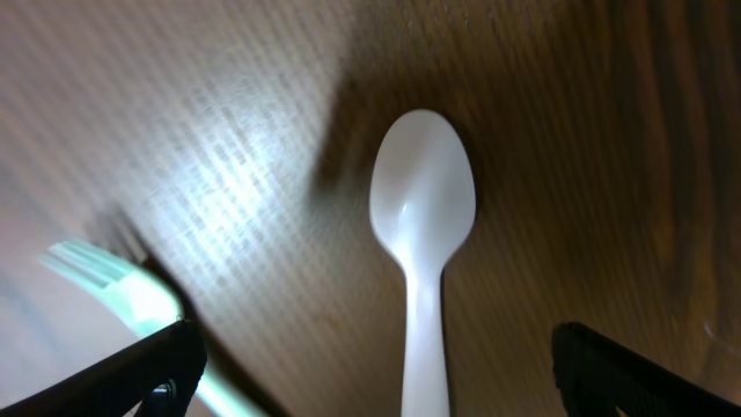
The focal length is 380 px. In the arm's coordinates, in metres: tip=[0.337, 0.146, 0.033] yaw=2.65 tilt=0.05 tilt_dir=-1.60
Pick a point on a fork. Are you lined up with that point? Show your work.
Fork: pixel (127, 289)
Spot straight below the gripper: (373, 253)
Gap right in the image ≈ -0.094 m
Gap up in the image ≈ -0.017 m
Image right, in the arm's axes = (cos(yaw), sin(yaw)) = (cos(2.65), sin(2.65)) = (-0.882, 0.472)
Image up, in the arm's axes = (-sin(yaw), cos(yaw)) = (-0.472, -0.882)
Move = gap right × image right + gap up × image up = -0.094 × (-0.882, 0.472) + (-0.017) × (-0.472, -0.882) = (0.091, -0.029) m
New position = tip + move = (0.337, 0.146) + (0.091, -0.029) = (0.428, 0.117) m
Distance to move = √(0.091² + (-0.029)²) = 0.096 m
Lined up (within 0.02 m)? 0.096 ≥ 0.02, so no
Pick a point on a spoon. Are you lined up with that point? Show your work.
Spoon: pixel (423, 195)
Spot straight below the gripper: (373, 253)
Gap right in the image ≈ 0.017 m
Gap up in the image ≈ 0.024 m
Image right, in the arm's axes = (cos(yaw), sin(yaw)) = (cos(2.65), sin(2.65)) = (-0.882, 0.472)
Image up, in the arm's axes = (-sin(yaw), cos(yaw)) = (-0.472, -0.882)
Move = gap right × image right + gap up × image up = 0.017 × (-0.882, 0.472) + 0.024 × (-0.472, -0.882) = (-0.026, -0.013) m
New position = tip + move = (0.337, 0.146) + (-0.026, -0.013) = (0.311, 0.133) m
Distance to move = √((-0.026)² + (-0.013)²) = 0.029 m
Lined up (within 0.02 m)? 0.029 ≥ 0.02, so no
